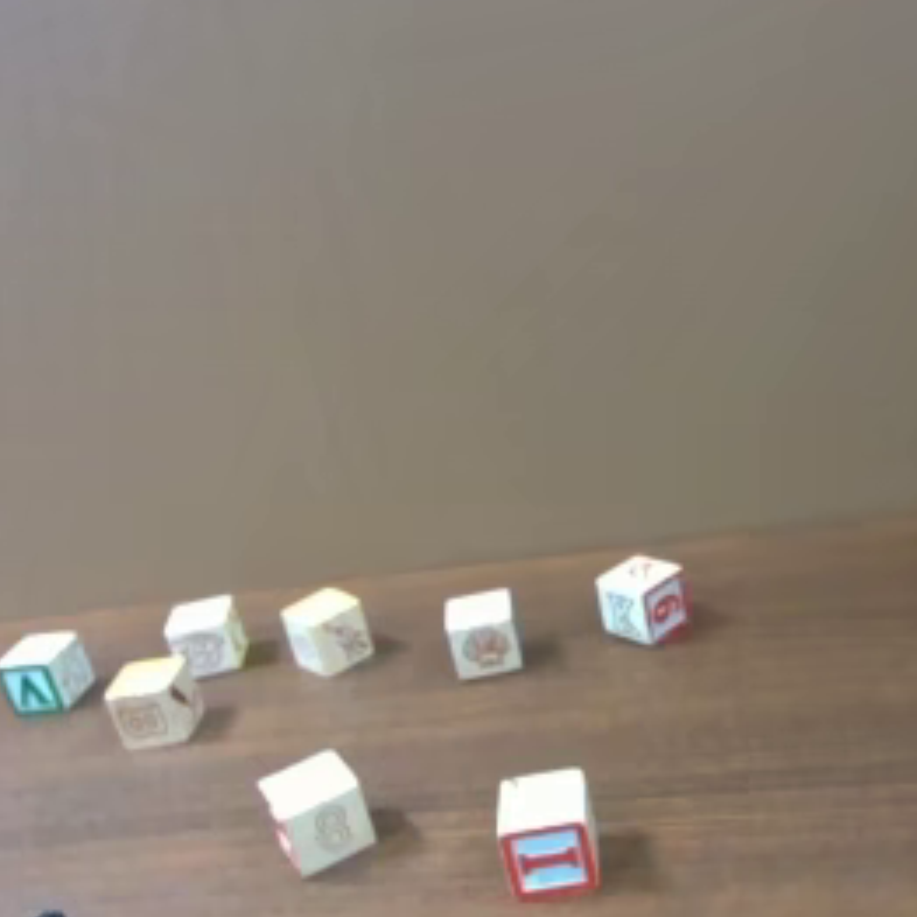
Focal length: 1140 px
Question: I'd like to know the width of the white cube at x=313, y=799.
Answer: 3.0 centimeters, roughly.

